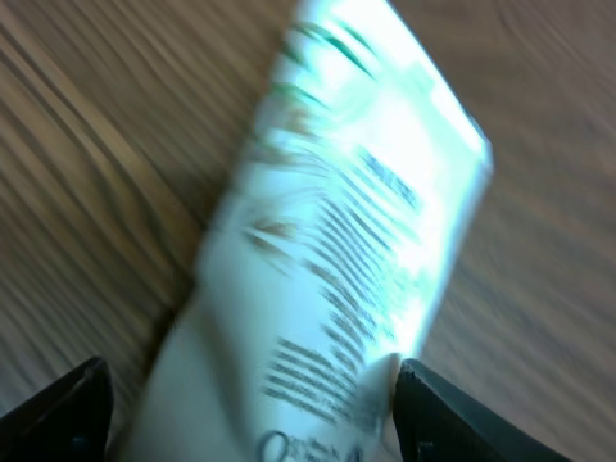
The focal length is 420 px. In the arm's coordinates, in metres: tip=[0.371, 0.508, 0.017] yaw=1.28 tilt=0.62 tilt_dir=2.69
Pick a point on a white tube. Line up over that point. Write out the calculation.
White tube: pixel (327, 252)
Where the gripper would land: (250, 382)
Gap right in the image ≈ 0.016 m
Gap up in the image ≈ 0.029 m
Image right, in the arm's axes = (cos(yaw), sin(yaw)) = (cos(1.28), sin(1.28)) = (0.287, 0.958)
Image up, in the arm's axes = (-sin(yaw), cos(yaw)) = (-0.958, 0.287)
Move = gap right × image right + gap up × image up = 0.016 × (0.287, 0.958) + 0.029 × (-0.958, 0.287) = (-0.023, 0.024) m
Target = tip + move = (0.371, 0.508) + (-0.023, 0.024) = (0.348, 0.532) m
Length of the move = √((-0.023)² + 0.024²) = 0.033 m
Lined up before moving (within 0.02 m)? 0.033 ≥ 0.02, so no
